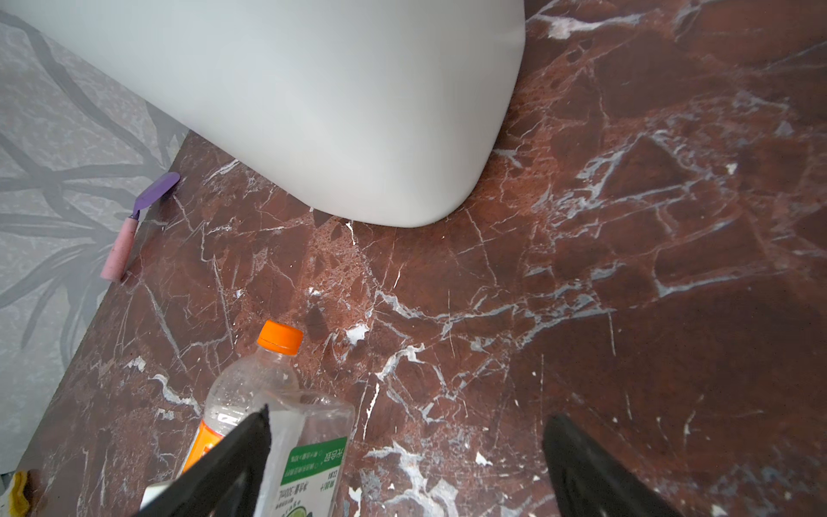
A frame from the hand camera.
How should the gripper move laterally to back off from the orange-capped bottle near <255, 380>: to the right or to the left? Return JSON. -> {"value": "right"}
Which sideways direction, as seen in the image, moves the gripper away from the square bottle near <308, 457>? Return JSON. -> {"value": "right"}
